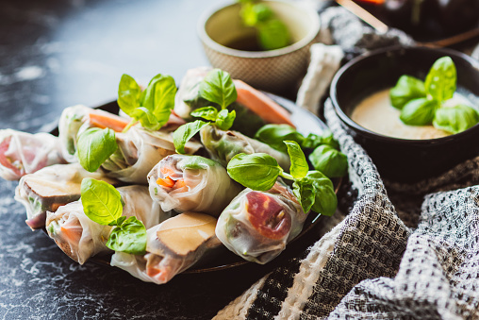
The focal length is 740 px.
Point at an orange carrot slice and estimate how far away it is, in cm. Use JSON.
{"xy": [261, 104], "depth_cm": 56.8}
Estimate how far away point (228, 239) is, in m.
0.478
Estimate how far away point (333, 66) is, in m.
0.634
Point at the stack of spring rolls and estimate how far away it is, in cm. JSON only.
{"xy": [156, 187], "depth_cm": 49.3}
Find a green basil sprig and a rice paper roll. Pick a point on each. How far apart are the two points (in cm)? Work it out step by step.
Green basil sprig: at (300, 176), depth ≈ 49.6 cm
Rice paper roll: at (94, 233), depth ≈ 49.1 cm
Difference across the image ≈ 14.3 cm
Depth difference = 49.6 - 49.1 = 0.5 cm
Distance = √(difference across the image² + depth difference²) = √(14.3² + 0.5²) = 14.3 cm
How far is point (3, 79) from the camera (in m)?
0.762
